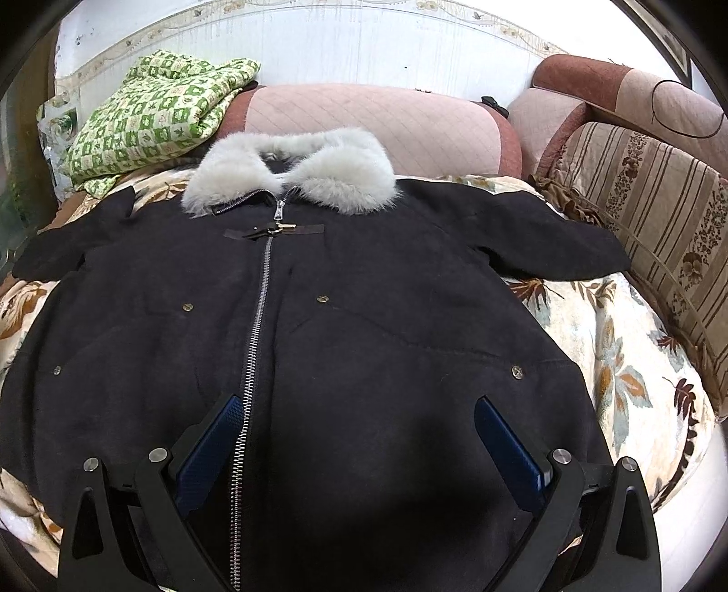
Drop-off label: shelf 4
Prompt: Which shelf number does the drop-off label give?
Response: The label gives shelf 4.

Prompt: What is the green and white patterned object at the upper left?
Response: A pillow or folded blanket

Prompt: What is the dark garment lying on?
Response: Leaf-patterned fabric

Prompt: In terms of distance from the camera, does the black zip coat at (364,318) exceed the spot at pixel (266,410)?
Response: Yes.

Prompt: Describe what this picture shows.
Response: A black zip-up coat with a pale fur collar is spread out on a sofa or bed with floral fabric, with two gripper jaws in front of it.

